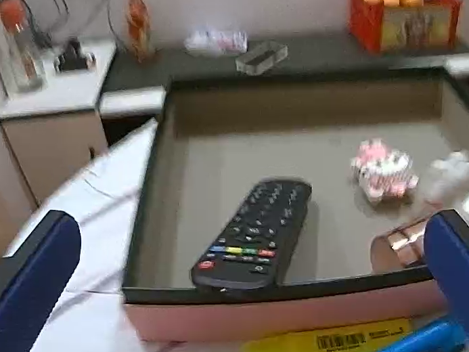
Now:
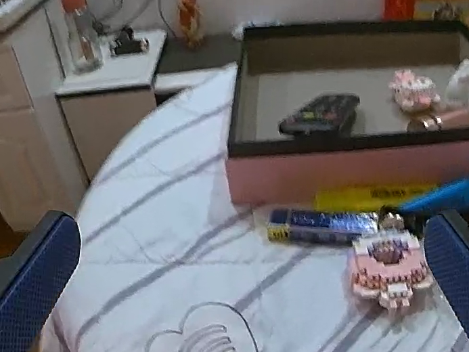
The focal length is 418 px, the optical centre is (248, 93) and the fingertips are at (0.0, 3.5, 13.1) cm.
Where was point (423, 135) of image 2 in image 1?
[387, 277]
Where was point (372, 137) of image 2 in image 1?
[318, 284]
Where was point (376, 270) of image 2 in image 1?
out of view
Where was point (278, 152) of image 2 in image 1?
[192, 302]
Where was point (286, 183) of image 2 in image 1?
[206, 328]
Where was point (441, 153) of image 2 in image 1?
[413, 292]
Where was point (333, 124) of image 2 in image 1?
[265, 268]
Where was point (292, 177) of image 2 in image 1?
[213, 324]
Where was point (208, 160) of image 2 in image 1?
[115, 273]
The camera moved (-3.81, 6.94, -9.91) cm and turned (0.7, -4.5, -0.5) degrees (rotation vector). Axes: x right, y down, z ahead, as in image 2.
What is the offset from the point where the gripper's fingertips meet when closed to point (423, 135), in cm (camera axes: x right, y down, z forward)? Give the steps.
Match in image 1: (387, 277)
Lens distortion: too large to triangulate
Estimated depth ~ 28.7 cm
Right of the camera ~ 12.9 cm
Down from the camera ~ 3.1 cm
From the fingertips = (right, down, depth) - fingertips = (12.9, 3.1, 28.7) - (0.0, 3.5, 13.1) = (12.9, -0.4, 15.6) cm
Would closing now pinch that exact spot? no
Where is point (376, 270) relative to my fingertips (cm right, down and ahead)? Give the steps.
Match in image 1: out of view, so can't triangulate
Estimated depth ~ 22.4 cm
Right of the camera ~ 7.6 cm
Down from the camera ~ 10.5 cm
From the fingertips = (right, down, depth) - fingertips = (7.6, 10.5, 22.4) - (0.0, 3.5, 13.1) = (7.6, 7.0, 9.3) cm
Would closing now pinch that exact spot? no
